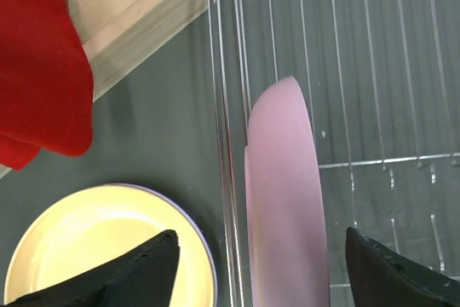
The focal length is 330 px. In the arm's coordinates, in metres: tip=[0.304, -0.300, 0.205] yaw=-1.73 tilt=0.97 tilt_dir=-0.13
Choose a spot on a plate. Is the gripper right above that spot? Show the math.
Plate: pixel (286, 245)
Going straight down, the gripper lands at: (271, 231)
Error right in the picture ~ 0.011 m
Error up in the picture ~ -0.002 m
Picture right, in the arm's axes = (cos(yaw), sin(yaw)) = (cos(-1.73), sin(-1.73)) = (-0.159, -0.987)
Picture up, in the arm's axes = (-sin(yaw), cos(yaw)) = (0.987, -0.159)
Move = error right * picture right + error up * picture up = 0.011 * (-0.159, -0.987) + (-0.002) * (0.987, -0.159) = (-0.004, -0.011) m
Target = tip + move = (0.304, -0.300) + (-0.004, -0.011) = (0.300, -0.311) m
Length of the move = sqrt((-0.004)**2 + (-0.011)**2) = 0.012 m
Lined up (within 0.02 m)? 0.012 < 0.02, so yes
